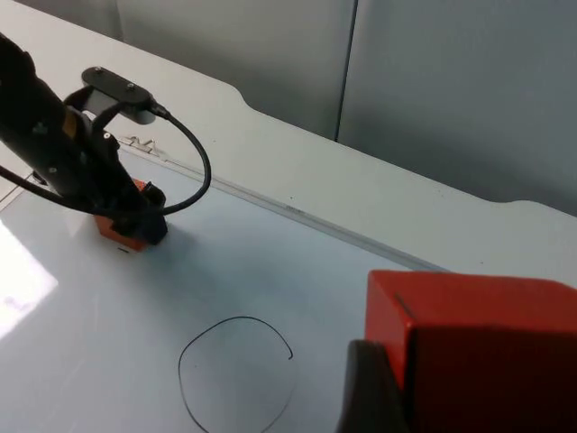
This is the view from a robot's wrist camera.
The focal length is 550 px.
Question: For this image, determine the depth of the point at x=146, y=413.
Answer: About 18.8 in

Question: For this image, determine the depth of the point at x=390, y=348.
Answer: About 4.3 in

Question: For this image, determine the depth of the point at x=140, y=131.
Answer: About 28.0 in

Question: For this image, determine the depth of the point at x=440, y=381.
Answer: About 3.8 in

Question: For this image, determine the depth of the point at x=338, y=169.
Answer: About 27.3 in

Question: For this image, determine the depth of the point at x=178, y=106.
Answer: About 29.6 in

